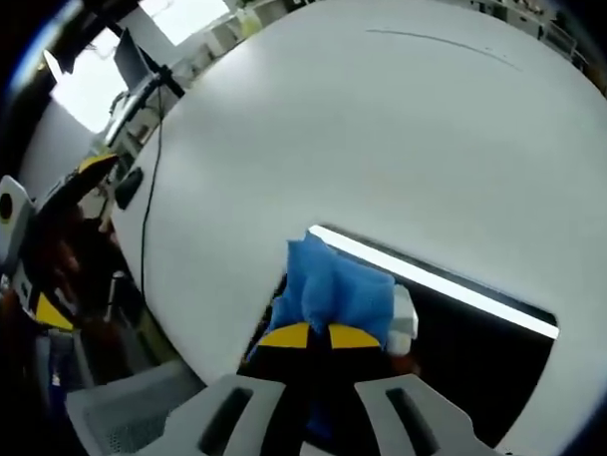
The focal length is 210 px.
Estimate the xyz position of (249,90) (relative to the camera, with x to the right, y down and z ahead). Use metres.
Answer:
(-0.089, -0.225, 0.282)

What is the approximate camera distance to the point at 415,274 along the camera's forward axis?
11.9 centimetres

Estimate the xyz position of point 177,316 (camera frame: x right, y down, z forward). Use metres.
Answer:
(-0.135, 0.095, 0.182)

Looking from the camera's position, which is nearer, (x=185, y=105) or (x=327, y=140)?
(x=327, y=140)

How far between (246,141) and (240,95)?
13.5 centimetres

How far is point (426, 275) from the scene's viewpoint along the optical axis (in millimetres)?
116

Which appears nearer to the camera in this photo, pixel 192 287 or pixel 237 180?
pixel 192 287

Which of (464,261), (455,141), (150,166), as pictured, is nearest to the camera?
(464,261)

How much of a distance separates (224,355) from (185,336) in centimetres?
5.6

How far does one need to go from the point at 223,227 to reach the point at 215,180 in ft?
0.218

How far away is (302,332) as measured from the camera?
0.090 metres

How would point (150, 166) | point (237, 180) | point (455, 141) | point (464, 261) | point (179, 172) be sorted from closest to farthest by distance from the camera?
1. point (464, 261)
2. point (455, 141)
3. point (237, 180)
4. point (179, 172)
5. point (150, 166)

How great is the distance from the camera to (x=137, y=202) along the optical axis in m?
0.312

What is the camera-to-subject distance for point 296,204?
0.566 ft

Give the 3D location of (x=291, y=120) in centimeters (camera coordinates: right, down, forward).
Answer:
(-1.4, -12.1, 21.3)

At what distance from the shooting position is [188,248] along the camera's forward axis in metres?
0.204

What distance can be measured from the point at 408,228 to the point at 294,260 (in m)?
0.081

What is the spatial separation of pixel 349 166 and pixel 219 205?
13.5 cm

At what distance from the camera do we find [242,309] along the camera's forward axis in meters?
0.158

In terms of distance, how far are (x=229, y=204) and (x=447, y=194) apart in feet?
0.641

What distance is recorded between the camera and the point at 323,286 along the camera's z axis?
0.369 ft

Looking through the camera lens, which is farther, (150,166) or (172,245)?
(150,166)

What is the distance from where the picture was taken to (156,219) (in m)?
0.254
